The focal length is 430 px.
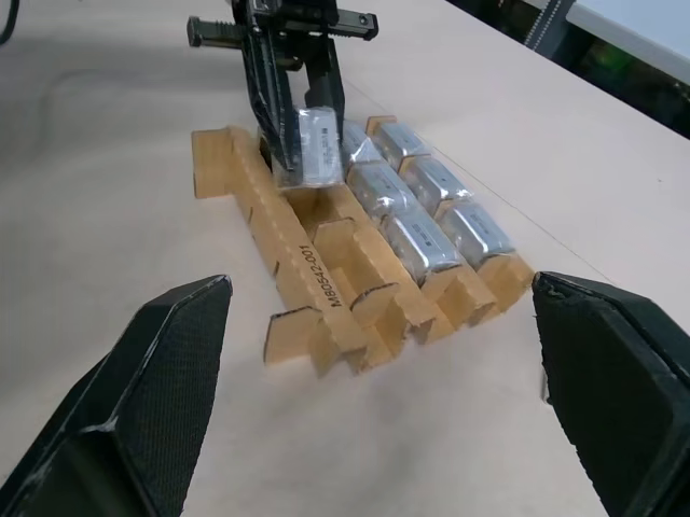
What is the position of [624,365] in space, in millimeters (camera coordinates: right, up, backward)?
(45, -17, -66)

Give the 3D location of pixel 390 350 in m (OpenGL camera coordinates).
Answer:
(0.031, -0.053, -0.246)

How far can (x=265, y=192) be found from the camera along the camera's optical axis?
265mm

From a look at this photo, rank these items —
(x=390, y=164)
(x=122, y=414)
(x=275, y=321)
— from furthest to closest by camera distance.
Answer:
(x=390, y=164) → (x=275, y=321) → (x=122, y=414)

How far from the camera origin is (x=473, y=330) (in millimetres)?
295

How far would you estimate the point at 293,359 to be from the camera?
243 mm

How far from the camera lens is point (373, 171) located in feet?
0.973

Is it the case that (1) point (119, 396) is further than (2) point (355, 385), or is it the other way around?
(2) point (355, 385)

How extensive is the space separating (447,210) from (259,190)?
0.127m

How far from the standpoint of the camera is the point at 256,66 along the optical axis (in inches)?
8.30

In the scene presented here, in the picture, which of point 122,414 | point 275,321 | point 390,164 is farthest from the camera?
point 390,164

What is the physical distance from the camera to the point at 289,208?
0.264 meters

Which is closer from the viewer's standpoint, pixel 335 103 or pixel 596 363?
pixel 596 363

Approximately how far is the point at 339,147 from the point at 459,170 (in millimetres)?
228

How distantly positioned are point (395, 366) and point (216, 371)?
17.7 centimetres

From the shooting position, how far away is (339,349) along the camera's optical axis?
0.213 m

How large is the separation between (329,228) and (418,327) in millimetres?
78

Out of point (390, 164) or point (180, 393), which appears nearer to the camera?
point (180, 393)

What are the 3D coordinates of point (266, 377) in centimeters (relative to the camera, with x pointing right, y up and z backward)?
(-3.9, -6.5, -23.1)

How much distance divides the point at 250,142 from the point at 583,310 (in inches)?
9.78

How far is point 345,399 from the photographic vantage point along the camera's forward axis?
23.2 cm

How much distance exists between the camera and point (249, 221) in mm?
285
